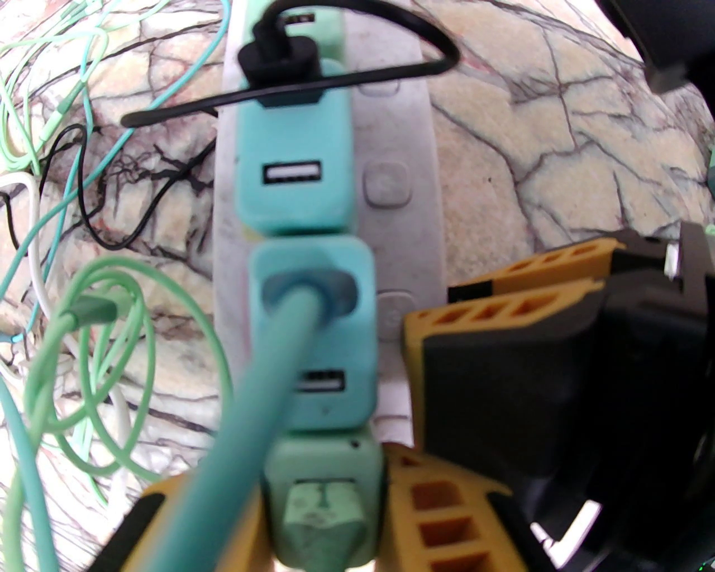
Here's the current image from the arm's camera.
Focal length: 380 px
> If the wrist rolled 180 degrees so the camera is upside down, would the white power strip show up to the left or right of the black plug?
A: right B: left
B
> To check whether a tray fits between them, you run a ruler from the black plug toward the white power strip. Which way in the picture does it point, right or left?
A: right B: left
A
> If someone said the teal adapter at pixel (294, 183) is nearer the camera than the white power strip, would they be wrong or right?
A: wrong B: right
B
